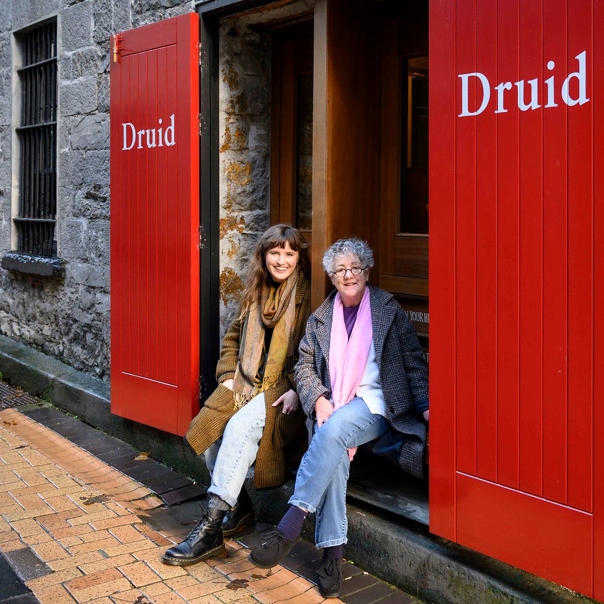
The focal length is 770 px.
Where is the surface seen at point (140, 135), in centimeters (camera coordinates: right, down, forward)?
(-95, -98, 454)

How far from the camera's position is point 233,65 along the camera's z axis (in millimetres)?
4449

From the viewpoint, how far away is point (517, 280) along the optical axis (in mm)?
2660

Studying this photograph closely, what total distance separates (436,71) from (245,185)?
6.17 feet

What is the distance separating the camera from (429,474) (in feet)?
9.95

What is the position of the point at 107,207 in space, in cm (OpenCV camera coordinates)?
(-135, -66, 537)

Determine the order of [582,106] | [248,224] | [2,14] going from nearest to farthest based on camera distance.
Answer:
[582,106] → [248,224] → [2,14]

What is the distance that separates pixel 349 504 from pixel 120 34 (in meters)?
3.00

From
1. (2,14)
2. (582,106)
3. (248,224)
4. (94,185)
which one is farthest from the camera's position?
(2,14)

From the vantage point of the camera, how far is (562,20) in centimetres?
248

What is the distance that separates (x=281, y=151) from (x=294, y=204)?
0.34m

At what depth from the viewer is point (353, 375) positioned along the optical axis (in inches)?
134

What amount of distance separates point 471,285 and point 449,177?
41cm

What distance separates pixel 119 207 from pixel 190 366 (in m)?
1.14

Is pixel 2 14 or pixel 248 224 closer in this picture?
pixel 248 224

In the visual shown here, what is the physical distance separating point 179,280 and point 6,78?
3.59m

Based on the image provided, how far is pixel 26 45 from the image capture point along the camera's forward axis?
6633mm

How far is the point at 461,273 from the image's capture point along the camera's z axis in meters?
2.86

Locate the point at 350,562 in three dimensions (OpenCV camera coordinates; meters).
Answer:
(0.21, 1.15, 3.41)

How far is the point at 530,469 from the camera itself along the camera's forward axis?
265 centimetres

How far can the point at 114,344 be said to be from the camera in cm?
485

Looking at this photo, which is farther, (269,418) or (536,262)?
(269,418)

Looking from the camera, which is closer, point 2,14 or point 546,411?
point 546,411
